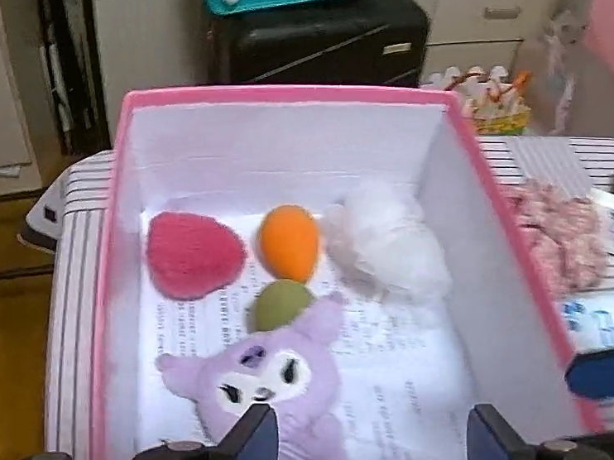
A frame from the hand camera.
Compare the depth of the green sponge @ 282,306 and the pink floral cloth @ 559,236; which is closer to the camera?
green sponge

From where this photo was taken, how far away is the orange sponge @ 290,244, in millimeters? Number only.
381

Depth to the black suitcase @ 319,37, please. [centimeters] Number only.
89.5

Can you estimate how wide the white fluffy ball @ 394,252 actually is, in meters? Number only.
0.061

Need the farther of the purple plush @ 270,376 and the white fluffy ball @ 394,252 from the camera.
white fluffy ball

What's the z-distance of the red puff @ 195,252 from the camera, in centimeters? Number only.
36.2

